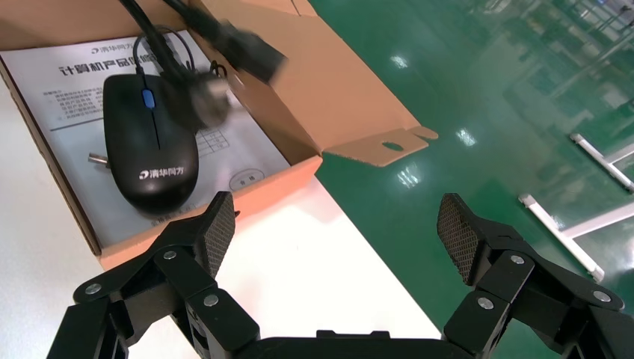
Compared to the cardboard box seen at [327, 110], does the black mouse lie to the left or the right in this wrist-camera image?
left
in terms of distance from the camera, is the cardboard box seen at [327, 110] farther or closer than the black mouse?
farther
